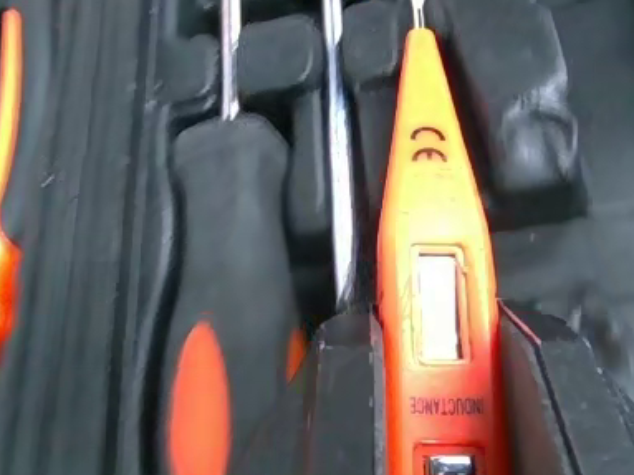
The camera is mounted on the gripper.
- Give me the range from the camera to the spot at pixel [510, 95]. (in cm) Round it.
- about 12 centimetres
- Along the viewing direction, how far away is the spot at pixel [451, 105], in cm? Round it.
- about 12 centimetres
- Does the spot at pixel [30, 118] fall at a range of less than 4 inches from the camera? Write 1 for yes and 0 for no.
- 0
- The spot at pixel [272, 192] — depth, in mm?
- about 128 millimetres
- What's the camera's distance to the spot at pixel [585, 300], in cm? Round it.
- about 12 centimetres
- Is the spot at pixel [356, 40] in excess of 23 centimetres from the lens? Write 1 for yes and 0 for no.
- 0
